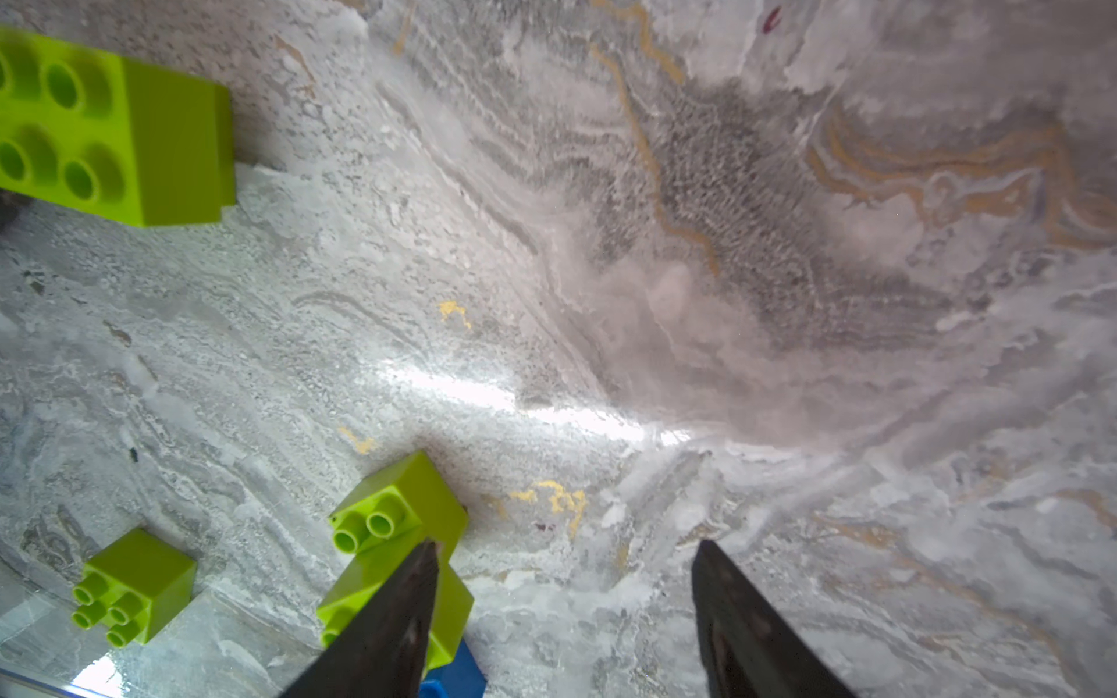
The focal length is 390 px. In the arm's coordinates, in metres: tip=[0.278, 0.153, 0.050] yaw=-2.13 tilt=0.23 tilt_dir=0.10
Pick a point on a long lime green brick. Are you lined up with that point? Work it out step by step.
Long lime green brick: pixel (134, 587)
Going straight down, the gripper lands at: (578, 465)
Error right in the picture ≈ -0.183 m
Error up in the picture ≈ -0.064 m
Picture right, in the arm's axes = (cos(yaw), sin(yaw)) = (cos(-2.13), sin(-2.13)) = (-0.531, -0.848)
Picture up, in the arm's axes = (-sin(yaw), cos(yaw)) = (0.848, -0.531)
Move = error right · picture right + error up · picture up = -0.183 · (-0.531, -0.848) + (-0.064) · (0.848, -0.531) = (0.043, 0.189) m
New position = tip + move = (0.278, 0.153) + (0.043, 0.189) = (0.321, 0.342) m
Distance to move = √(0.043² + 0.189²) = 0.194 m
Lined up (within 0.02 m)? 0.194 ≥ 0.02, so no
